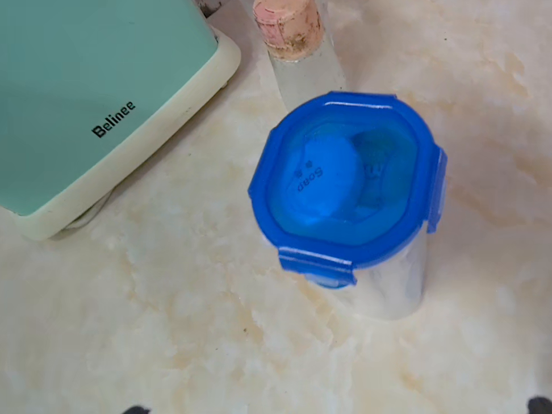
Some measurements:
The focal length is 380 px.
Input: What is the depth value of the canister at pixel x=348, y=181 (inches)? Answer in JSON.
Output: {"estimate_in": 6.5}
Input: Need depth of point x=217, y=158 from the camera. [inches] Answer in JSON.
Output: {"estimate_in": 15.9}
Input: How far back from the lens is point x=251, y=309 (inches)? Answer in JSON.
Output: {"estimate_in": 12.5}
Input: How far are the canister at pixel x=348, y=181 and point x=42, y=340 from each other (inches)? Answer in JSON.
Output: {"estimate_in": 13.6}
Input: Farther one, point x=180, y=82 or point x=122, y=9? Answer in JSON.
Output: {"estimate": "point x=180, y=82"}
